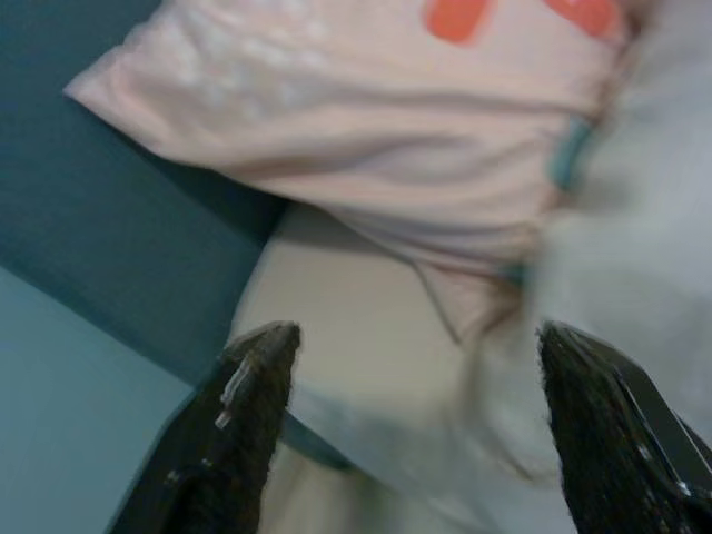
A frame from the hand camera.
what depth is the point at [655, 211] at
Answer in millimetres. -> 153 millimetres
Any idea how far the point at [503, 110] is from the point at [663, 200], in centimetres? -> 15.1 centimetres
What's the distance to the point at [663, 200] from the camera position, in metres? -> 0.153 metres
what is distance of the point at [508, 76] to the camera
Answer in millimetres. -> 285 millimetres
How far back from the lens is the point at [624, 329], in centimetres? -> 14.7 centimetres
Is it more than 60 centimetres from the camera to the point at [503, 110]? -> No
